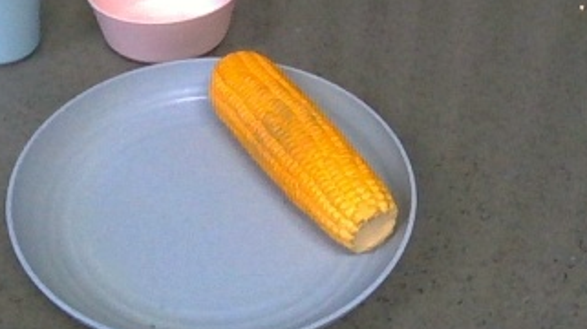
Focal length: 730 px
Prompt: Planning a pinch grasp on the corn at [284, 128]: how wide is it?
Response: About 4.7 centimeters.

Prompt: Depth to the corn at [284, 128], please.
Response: About 41.8 centimeters.

